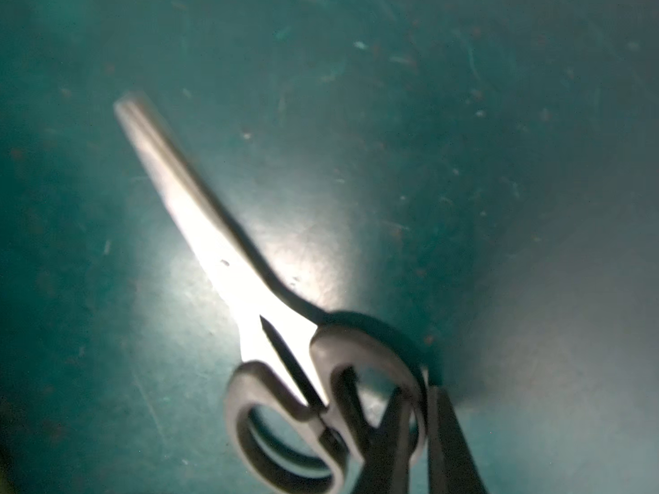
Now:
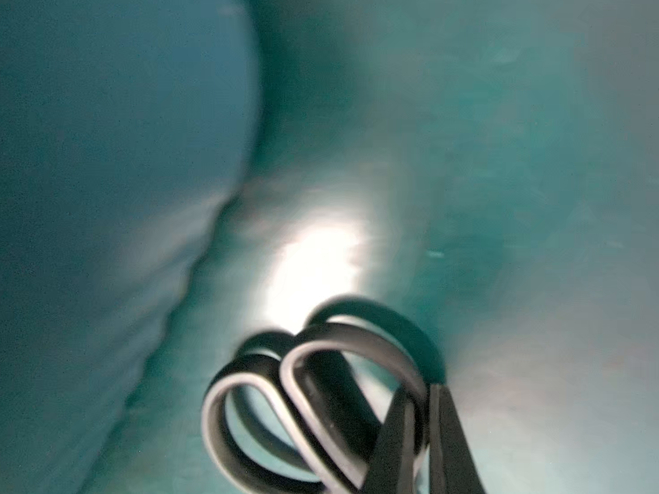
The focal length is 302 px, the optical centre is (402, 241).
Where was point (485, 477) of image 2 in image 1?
out of view
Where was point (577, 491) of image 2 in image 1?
out of view
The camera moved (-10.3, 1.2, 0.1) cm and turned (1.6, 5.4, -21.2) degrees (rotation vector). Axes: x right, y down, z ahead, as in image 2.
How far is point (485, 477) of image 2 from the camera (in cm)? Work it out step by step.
Match in image 1: out of view, so can't triangulate
Depth by eye ≈ 10.8 cm
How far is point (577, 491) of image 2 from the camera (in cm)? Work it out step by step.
Match in image 1: out of view, so can't triangulate
Depth by eye ≈ 10.9 cm
